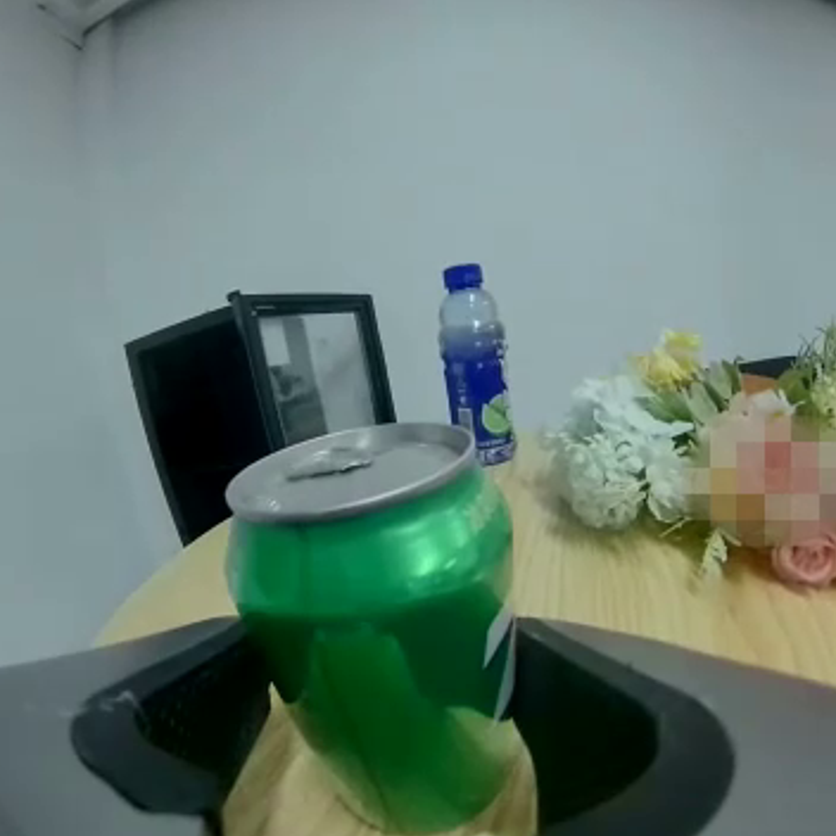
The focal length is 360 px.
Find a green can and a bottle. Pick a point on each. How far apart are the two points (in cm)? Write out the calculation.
Green can: at (371, 542), depth ≈ 5.9 cm
Bottle: at (471, 336), depth ≈ 34.2 cm
Difference across the image ≈ 14.9 cm
Depth difference = 34.2 - 5.9 = 28.3 cm
Total distance = √(difference across the image² + depth difference²) = √(14.9² + 28.3²) = 32.0 cm
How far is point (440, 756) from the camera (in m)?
0.07
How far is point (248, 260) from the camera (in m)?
1.05
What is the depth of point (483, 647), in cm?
6.7
